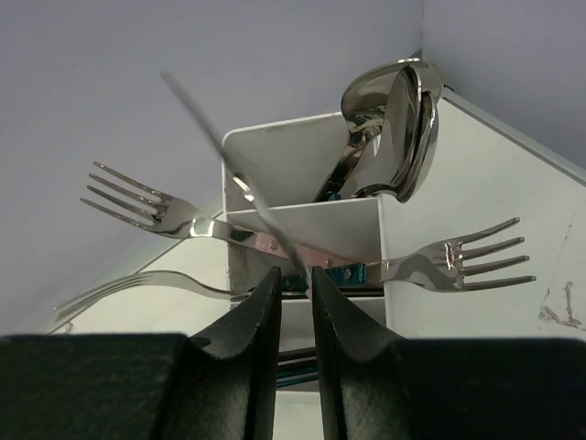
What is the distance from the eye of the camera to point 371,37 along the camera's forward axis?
382mm

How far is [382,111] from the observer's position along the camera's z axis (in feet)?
0.561

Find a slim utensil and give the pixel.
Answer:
(240, 182)

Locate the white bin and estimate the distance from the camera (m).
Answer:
(302, 220), 0.221 m

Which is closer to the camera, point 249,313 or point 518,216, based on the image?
point 249,313

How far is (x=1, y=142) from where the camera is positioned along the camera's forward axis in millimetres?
261

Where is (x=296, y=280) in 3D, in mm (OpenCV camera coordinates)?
(-3, 34, 227)

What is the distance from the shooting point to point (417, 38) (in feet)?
1.372

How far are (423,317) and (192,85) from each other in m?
0.270

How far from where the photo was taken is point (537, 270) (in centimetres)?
26.4

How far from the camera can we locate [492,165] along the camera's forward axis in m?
0.319

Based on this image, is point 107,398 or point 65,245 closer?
point 107,398

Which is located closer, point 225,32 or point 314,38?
point 225,32

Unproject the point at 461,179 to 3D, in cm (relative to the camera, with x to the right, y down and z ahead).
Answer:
(14.4, -4.2, 32.2)

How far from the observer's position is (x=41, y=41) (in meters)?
0.236

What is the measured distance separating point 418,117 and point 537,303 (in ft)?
0.638

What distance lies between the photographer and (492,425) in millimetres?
29

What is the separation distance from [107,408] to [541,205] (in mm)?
336

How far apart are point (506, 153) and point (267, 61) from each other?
0.234 meters
